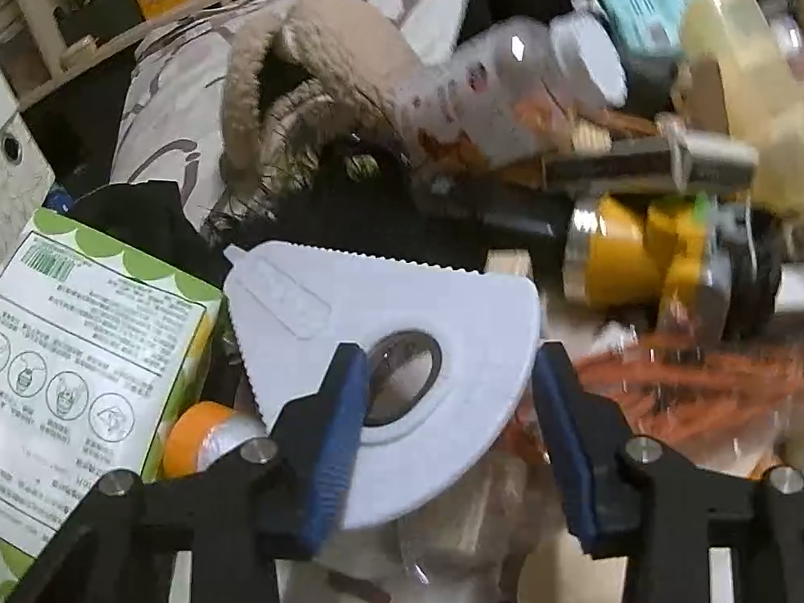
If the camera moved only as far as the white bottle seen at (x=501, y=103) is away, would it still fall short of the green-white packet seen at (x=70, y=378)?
no
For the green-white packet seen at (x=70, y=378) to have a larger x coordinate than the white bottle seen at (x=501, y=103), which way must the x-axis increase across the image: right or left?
left
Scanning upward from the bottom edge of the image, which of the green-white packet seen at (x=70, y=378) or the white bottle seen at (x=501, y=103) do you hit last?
the white bottle
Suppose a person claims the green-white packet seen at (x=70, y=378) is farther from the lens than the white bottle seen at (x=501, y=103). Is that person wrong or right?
wrong
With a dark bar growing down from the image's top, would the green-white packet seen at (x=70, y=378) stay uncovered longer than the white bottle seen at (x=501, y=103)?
yes
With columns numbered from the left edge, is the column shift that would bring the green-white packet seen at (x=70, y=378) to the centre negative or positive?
positive
